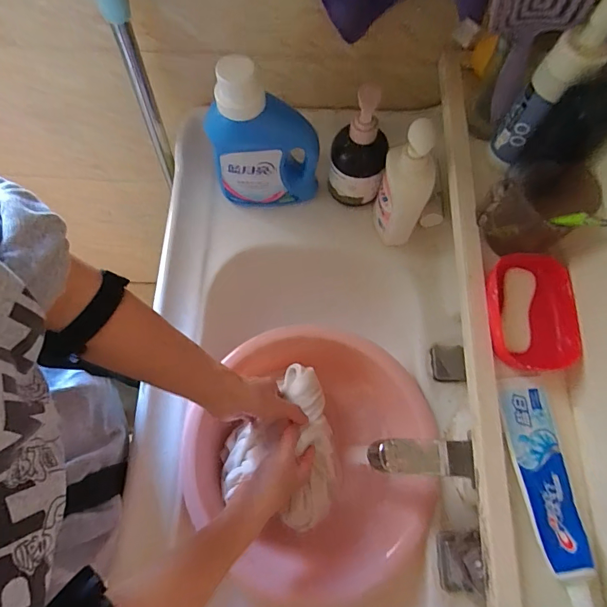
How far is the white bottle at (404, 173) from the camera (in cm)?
53.6
